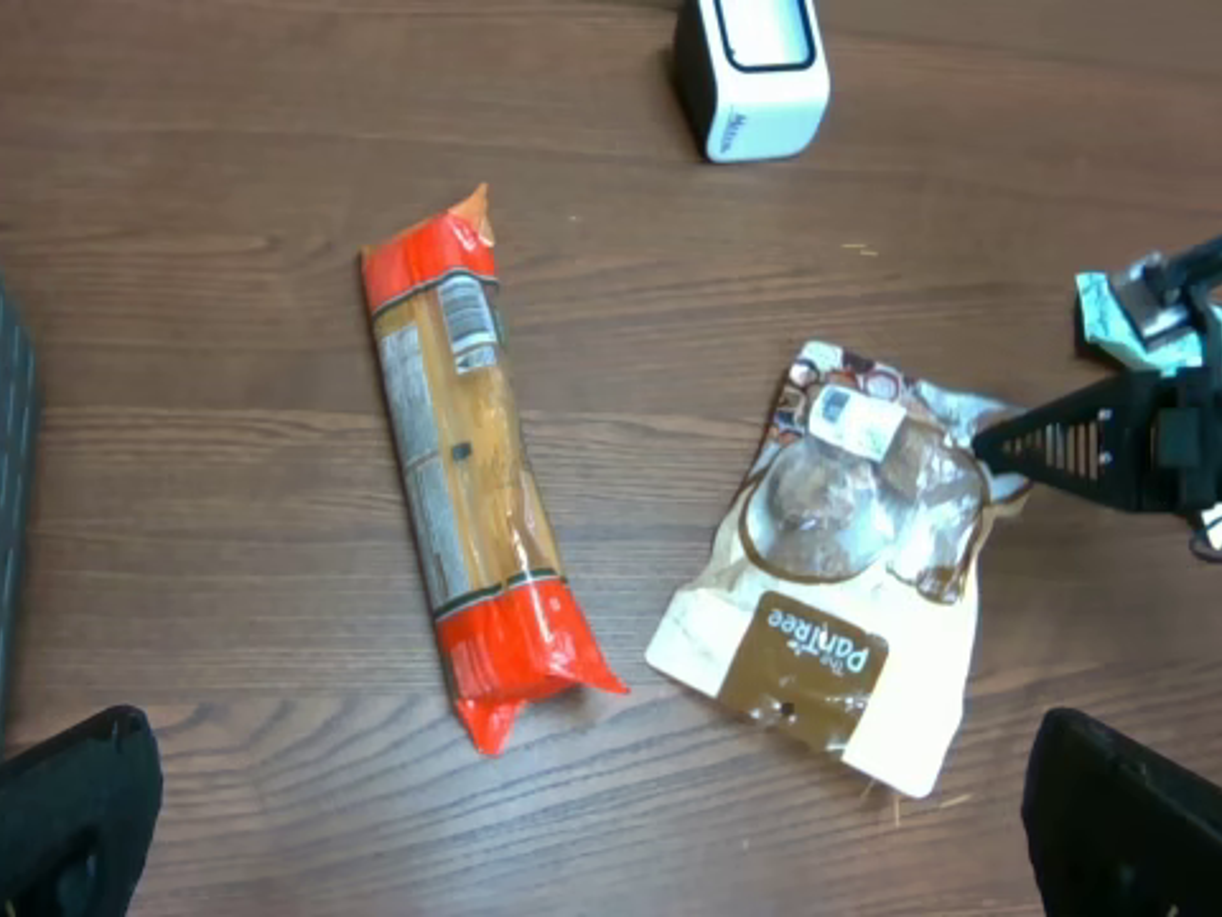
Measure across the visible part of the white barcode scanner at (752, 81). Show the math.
Physical span ≈ 10.7 cm
Endpoints: (678, 81), (828, 81)
Span in pixels = 828 − 678 = 150 px
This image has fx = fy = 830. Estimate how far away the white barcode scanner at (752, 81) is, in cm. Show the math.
Distance = focal length × physical span ÷ span in pixels = 830 × 10.7 ÷ 150 = 59.2 cm
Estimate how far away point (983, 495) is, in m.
0.48
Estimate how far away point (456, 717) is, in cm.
42.0
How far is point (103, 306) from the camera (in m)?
0.47
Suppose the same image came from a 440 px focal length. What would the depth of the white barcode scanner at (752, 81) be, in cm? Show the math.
Distance = focal length × physical span ÷ span in pixels = 440 × 10.7 ÷ 150 = 31.4 cm
